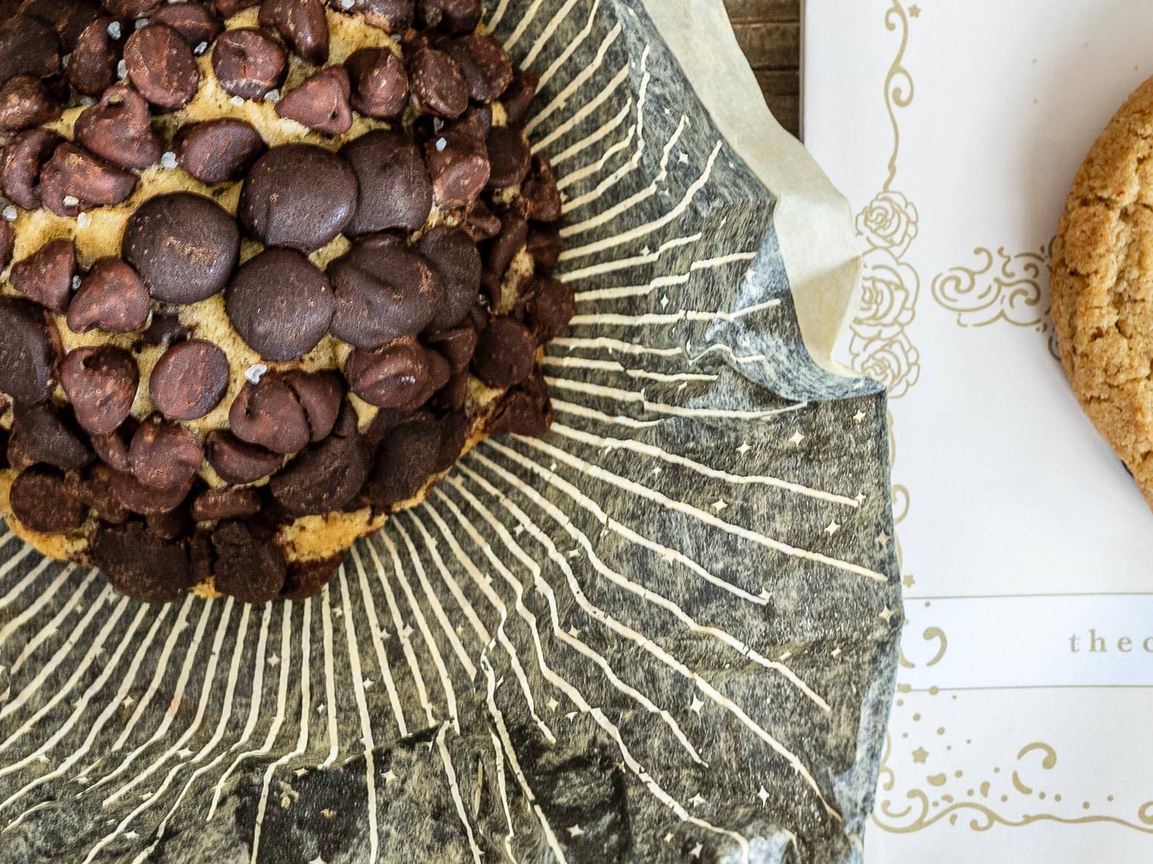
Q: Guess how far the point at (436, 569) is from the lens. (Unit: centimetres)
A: 27.2 centimetres.
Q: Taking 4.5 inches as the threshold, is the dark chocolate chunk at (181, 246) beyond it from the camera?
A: Yep.
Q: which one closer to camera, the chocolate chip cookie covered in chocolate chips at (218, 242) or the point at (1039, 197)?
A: The chocolate chip cookie covered in chocolate chips at (218, 242).
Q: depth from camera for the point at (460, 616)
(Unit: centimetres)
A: 26.7 centimetres.
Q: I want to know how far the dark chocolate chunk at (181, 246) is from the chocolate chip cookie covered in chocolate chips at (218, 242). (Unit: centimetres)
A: 0.5 centimetres.
